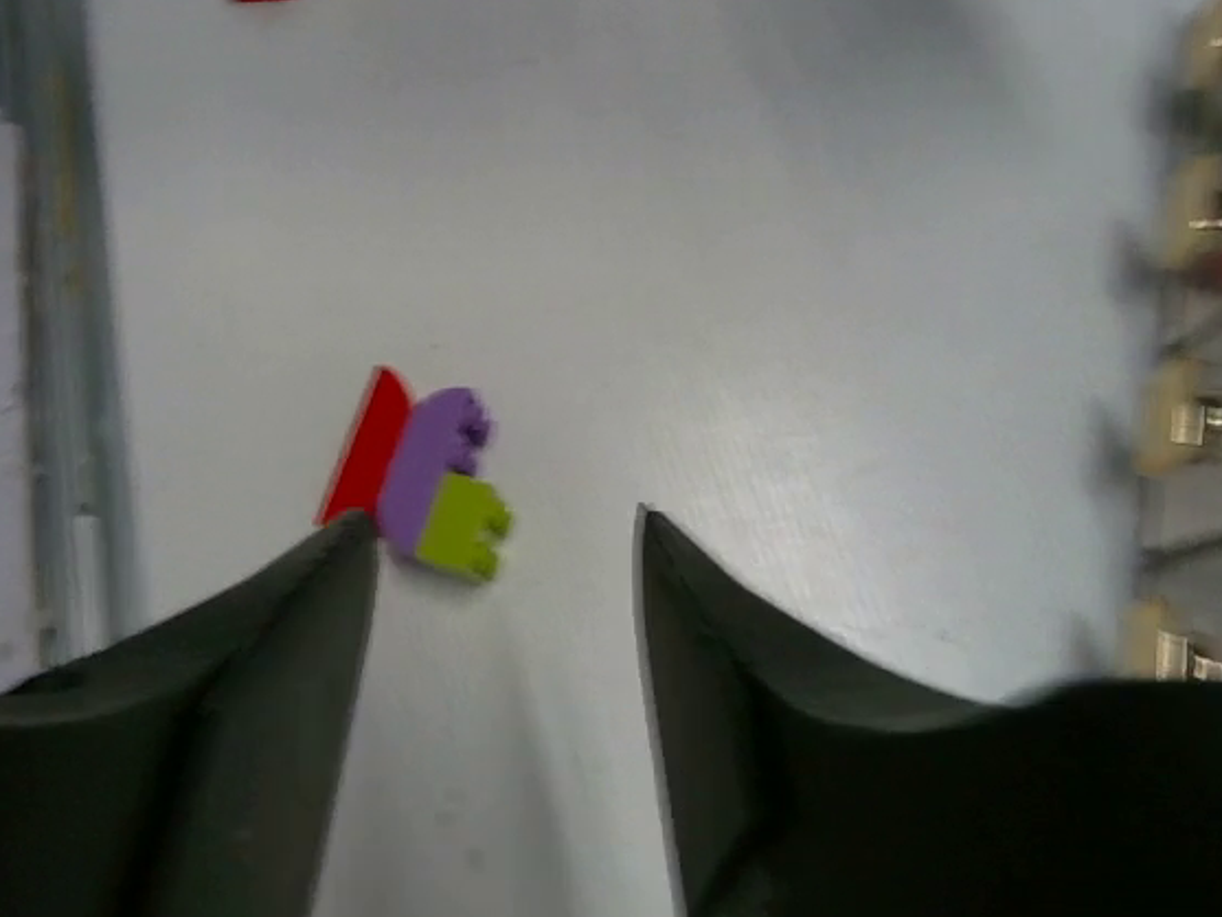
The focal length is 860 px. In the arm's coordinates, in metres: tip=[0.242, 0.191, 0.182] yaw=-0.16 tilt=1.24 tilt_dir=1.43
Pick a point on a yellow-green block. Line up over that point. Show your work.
Yellow-green block: pixel (468, 516)
Where the gripper would land: (553, 644)
Gap right in the picture ≈ -0.028 m
Gap up in the picture ≈ 0.040 m
Picture right, in the arm's axes = (cos(yaw), sin(yaw)) = (cos(-0.16), sin(-0.16)) = (0.987, -0.159)
Picture up, in the arm's axes = (-sin(yaw), cos(yaw)) = (0.159, 0.987)
Move = gap right × picture right + gap up × picture up = -0.028 × (0.987, -0.159) + 0.040 × (0.159, 0.987) = (-0.021, 0.044) m
Goal = tip + move = (0.242, 0.191) + (-0.021, 0.044) = (0.221, 0.235) m
Distance to move = √((-0.021)² + 0.044²) = 0.049 m
Already lined up (within 0.02 m)? 0.049 ≥ 0.02, so no
